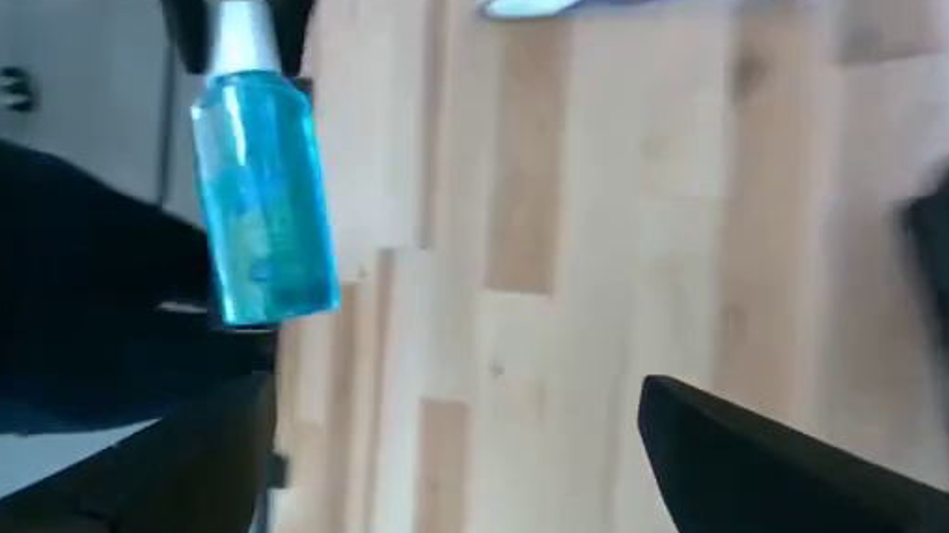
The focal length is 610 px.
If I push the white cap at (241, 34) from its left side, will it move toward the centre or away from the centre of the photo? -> toward the centre
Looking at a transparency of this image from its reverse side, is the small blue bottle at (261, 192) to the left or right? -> right
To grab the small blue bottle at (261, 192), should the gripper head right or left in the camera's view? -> left
